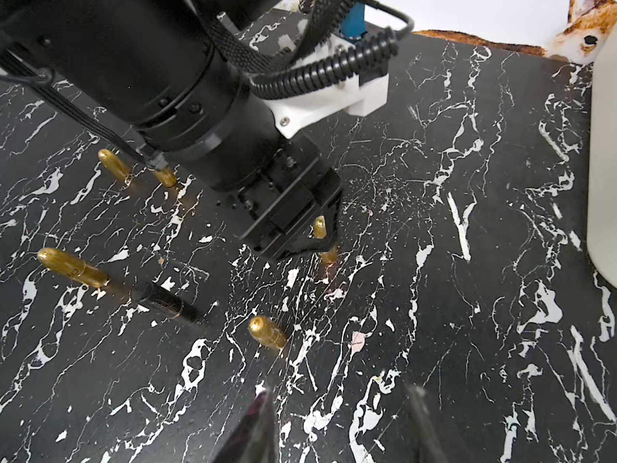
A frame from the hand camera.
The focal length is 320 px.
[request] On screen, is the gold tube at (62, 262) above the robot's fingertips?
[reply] Yes.
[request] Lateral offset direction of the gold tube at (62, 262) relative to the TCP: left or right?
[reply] The answer is left.
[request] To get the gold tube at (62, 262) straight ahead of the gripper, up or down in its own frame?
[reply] Move down.
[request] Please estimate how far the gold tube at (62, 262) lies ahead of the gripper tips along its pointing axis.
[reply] 0.192 m from the fingertips.
